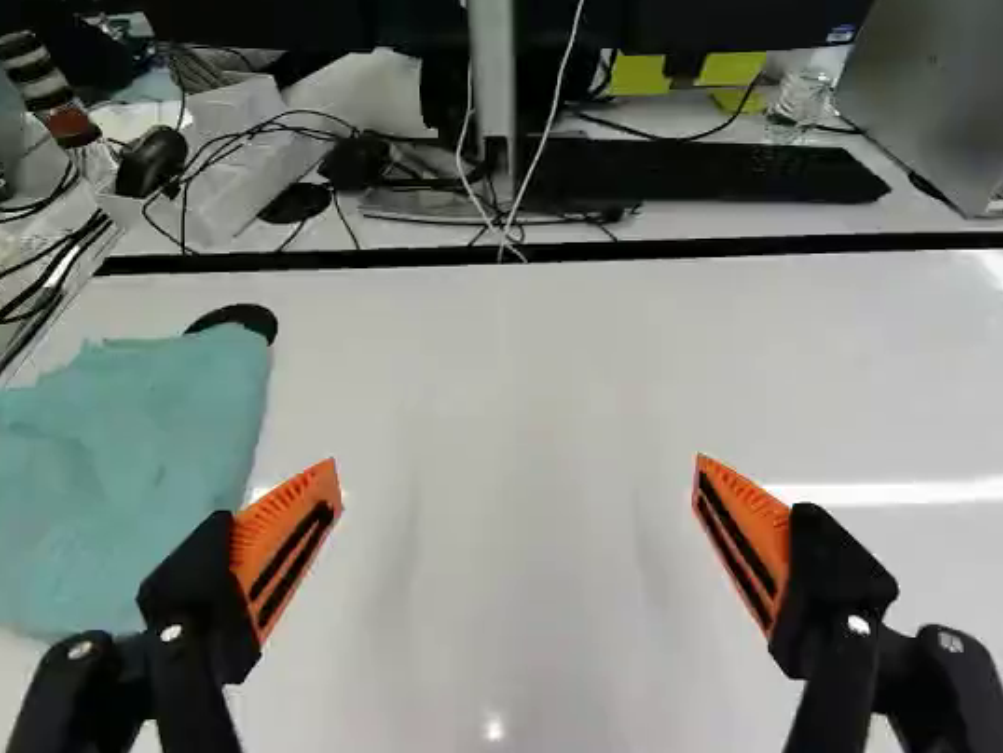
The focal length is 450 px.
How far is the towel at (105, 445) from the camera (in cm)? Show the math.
Actual size ≈ 23.6 cm
Edge pixels: (45, 640), (138, 339)
Apparent size = √((138 − 45)² + (640 − 339)²) = 315 px
Depth = focal length × actual size / apparent size = 450 × 23.6 / 315 = 33.7 cm
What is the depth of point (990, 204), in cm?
50.3
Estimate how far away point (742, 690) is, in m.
0.249
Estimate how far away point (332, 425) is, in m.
0.350
